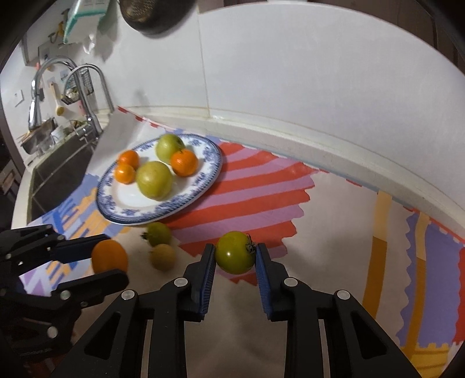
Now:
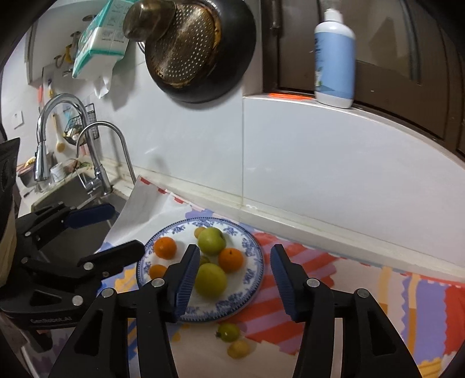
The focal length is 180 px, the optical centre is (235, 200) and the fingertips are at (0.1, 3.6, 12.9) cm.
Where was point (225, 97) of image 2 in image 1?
[184, 18]
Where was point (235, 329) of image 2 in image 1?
[166, 232]
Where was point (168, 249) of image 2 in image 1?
[129, 160]
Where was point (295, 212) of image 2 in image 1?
[261, 115]
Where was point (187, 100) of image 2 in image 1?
[154, 31]
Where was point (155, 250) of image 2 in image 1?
[118, 162]
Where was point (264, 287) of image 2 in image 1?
[215, 192]
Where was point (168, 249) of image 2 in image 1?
[130, 159]
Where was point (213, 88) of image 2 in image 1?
[175, 13]
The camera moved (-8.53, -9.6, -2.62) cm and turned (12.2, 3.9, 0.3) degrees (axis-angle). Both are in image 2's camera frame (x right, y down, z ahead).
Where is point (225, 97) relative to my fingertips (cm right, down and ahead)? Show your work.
Same point in image 1: (184, 18)
Lens distortion: too large to triangulate
Depth by eye ≈ 25.1 cm
Right of the camera ≈ -1.5 cm
Down from the camera ≈ -16.3 cm
Offset = (right, down, depth) - fingertips = (-1.5, -16.3, 25.1) - (0.1, 3.6, 12.9) = (-1.6, -19.9, 12.2) cm
Between the fingers? no
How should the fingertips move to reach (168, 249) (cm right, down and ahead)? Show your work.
Same point in image 1: (129, 160)
Lens distortion: too large to triangulate
Depth by eye ≈ 28.4 cm
Right of the camera ≈ -11.4 cm
Down from the camera ≈ 8.3 cm
Offset = (right, down, depth) - fingertips = (-11.4, 8.3, 28.4) - (0.1, 3.6, 12.9) = (-11.5, 4.7, 15.5) cm
Between the fingers? no
